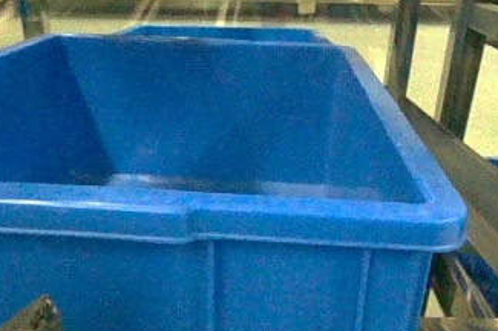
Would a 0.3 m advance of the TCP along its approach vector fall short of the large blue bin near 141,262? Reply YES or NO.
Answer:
NO
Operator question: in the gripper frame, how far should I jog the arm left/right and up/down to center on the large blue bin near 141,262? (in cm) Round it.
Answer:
The in-plane displacement from the gripper axis to the large blue bin near 141,262 amounts to 6 cm to the left and 9 cm down.
